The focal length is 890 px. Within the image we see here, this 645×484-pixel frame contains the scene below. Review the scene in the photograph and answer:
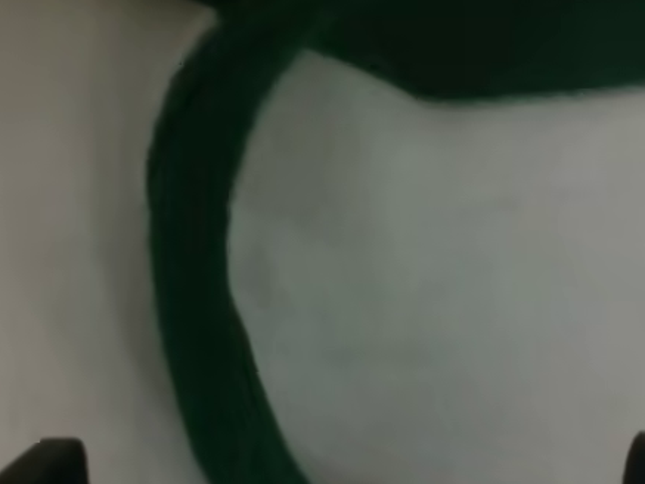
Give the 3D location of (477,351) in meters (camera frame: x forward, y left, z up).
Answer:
(0.179, -0.031, -0.022)

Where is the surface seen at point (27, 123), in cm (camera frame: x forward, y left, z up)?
(16.5, 5.3, 2.1)

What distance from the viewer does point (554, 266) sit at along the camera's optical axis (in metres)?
0.175

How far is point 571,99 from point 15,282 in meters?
0.110

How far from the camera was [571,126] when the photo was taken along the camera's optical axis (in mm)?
169

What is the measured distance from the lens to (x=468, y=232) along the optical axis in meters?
0.173

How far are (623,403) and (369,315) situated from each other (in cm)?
5.6

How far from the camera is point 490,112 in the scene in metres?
0.167

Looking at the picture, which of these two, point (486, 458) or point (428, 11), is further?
point (486, 458)

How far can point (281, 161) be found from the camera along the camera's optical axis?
16.8cm

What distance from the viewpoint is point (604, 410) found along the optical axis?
0.183 m

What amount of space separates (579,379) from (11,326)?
0.371 ft

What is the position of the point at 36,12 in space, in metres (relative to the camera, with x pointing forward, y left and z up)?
(0.160, 0.050, 0.040)

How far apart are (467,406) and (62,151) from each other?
0.306 feet

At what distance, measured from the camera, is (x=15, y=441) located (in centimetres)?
18.0

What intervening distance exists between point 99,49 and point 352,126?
0.047m

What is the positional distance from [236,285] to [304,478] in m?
0.044

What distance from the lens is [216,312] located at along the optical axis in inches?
6.87

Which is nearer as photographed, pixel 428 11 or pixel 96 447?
pixel 428 11

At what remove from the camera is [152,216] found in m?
0.169
